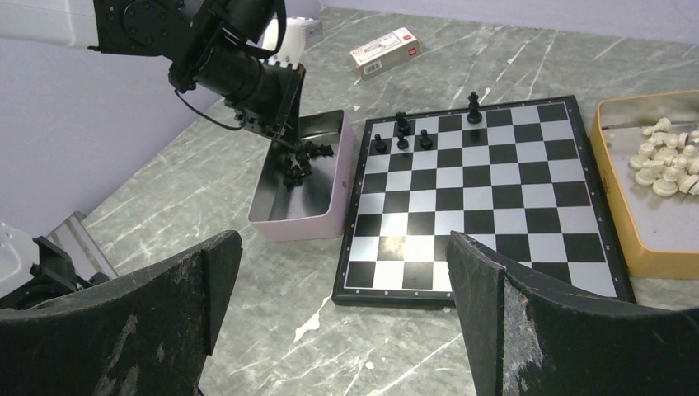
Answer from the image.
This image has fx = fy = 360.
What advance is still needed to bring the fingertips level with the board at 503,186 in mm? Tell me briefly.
Roughly 191 millimeters.

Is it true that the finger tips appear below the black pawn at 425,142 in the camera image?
Yes.

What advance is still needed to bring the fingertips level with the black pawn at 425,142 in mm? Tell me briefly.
Roughly 281 millimeters.

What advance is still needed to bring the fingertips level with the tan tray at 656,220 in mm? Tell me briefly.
Roughly 127 millimeters.

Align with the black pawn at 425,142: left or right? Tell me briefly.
Right for the black pawn at 425,142.

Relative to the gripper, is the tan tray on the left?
No

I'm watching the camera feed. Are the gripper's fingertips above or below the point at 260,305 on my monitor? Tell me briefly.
The gripper's fingertips appear above the point at 260,305 in the camera image.

